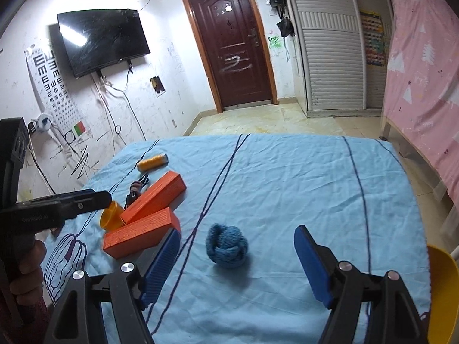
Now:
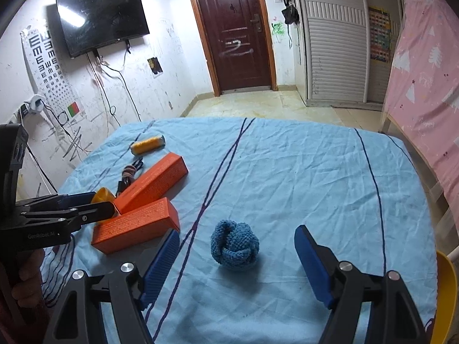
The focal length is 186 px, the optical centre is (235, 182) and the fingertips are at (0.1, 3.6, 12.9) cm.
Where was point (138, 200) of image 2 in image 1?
[144, 211]
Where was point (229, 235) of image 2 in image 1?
[220, 235]
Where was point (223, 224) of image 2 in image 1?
[215, 226]
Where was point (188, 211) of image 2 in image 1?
[189, 219]
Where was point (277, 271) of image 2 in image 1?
[264, 268]
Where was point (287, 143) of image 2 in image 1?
[278, 155]
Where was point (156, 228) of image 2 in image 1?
[160, 234]
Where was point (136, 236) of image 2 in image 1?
[142, 241]
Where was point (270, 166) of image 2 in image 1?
[261, 177]
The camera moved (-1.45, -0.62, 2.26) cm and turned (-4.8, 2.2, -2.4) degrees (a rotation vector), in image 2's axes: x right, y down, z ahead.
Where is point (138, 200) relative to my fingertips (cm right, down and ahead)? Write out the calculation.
Same point in image 1: (144, 211)
Lens distortion: too large to triangulate
Estimated depth: about 17.2 cm
Right of the camera: about -10.0 cm
Down from the camera: about 1.8 cm
From the fingertips = (right, down, depth) - fingertips = (-10.0, 1.8, 17.2) - (0.1, 3.6, 12.9) = (-10.1, -1.8, 4.3) cm
Between the fingers? no
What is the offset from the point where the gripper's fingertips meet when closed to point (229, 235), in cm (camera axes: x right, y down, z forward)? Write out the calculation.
Same point in image 1: (220, 235)
Lens distortion: small
Corrected for the turn = (220, 235) rotated by (4.8, -2.2, 2.4) degrees = (211, 218)
Parallax in x = 211 - 229 = -18 px
Pixels from centre = 211 - 235 = -24 px
Depth = (focal length * move right - pixels from centre * move ahead) / parallax = (186 * (-1.45) - (-24) * 2.26) / (-18) = (-269.7 - (-54.24)) / (-18) = -215.46 / (-18) = 12.0 cm
Right of the camera = (x - centre x) * depth / focal length = (229 - 235) * 12.0 / 186 = -0.4 cm
Down from the camera = (y - centre y) * depth / focal length = (235 - 182) * 12.0 / 186 = 3.4 cm
From the fingertips = (right, down, depth) - fingertips = (-0.4, 3.4, 12.0) - (0.1, 3.6, 12.9) = (-0.5, -0.2, -0.9) cm
Between the fingers? yes
